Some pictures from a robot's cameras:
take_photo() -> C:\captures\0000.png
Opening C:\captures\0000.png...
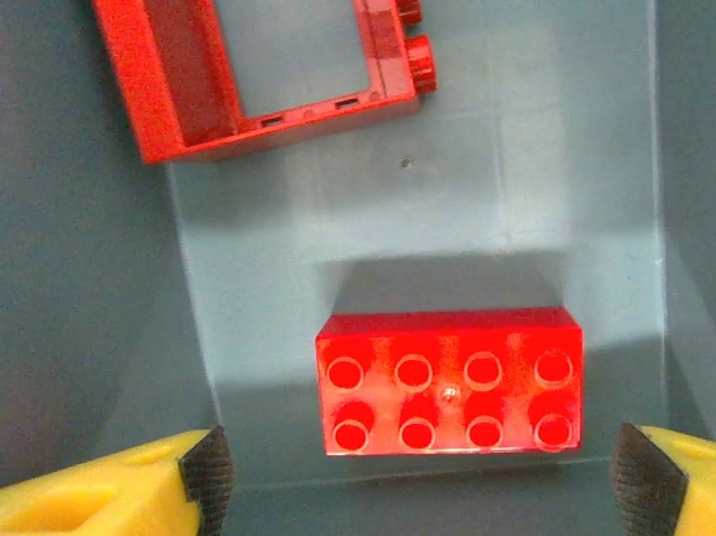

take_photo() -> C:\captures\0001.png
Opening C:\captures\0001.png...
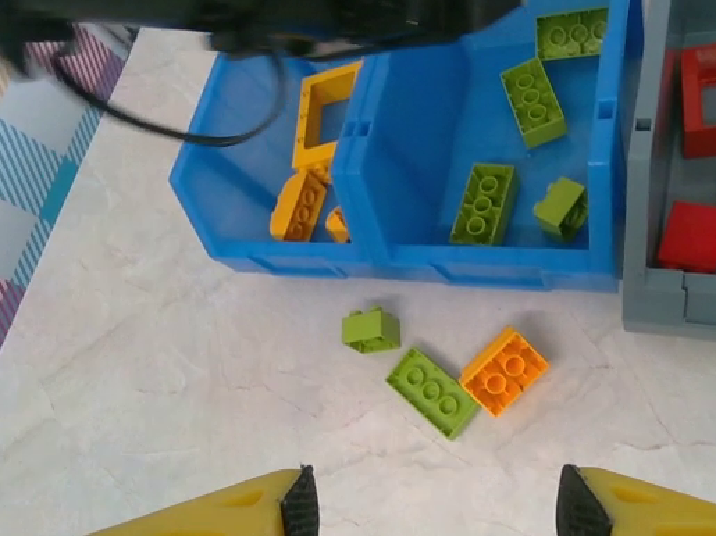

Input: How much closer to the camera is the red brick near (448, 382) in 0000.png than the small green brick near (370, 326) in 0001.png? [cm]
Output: 25.7 cm
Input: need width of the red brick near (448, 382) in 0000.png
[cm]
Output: 3.4 cm
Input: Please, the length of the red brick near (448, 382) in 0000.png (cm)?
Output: 6.2 cm
